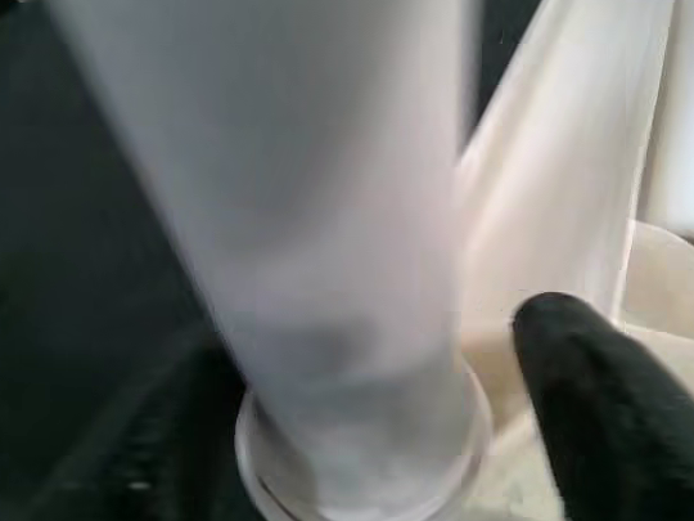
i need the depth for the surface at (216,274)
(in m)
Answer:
0.060 m.
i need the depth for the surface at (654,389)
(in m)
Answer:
0.067 m.
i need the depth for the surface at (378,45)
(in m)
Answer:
0.042 m.
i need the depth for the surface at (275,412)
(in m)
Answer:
0.078 m.
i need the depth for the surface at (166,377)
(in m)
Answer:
0.074 m.
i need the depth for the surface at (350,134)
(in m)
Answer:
0.049 m.
